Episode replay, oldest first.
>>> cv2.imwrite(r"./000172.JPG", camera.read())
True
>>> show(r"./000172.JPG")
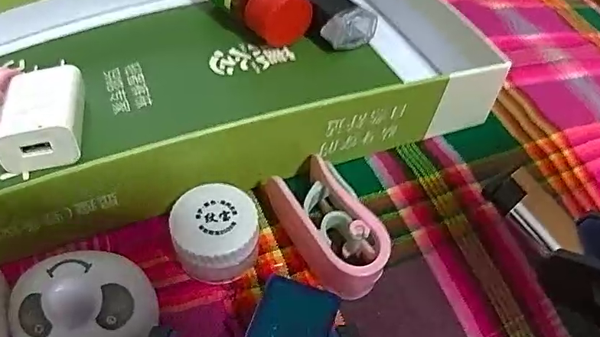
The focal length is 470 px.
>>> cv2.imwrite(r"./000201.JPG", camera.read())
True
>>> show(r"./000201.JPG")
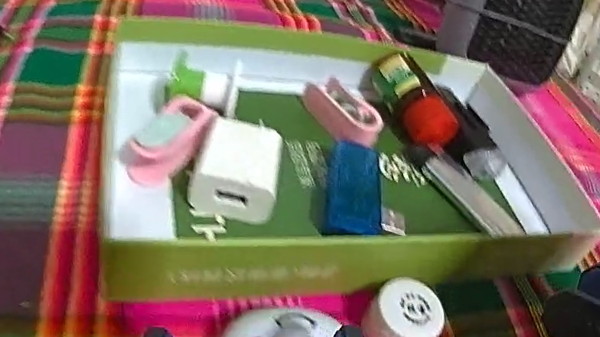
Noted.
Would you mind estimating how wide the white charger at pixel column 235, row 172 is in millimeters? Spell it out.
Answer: thirty-three millimetres
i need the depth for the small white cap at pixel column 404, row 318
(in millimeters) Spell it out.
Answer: one hundred fifty-six millimetres
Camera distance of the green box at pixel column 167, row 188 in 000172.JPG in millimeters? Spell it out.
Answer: one hundred forty-eight millimetres
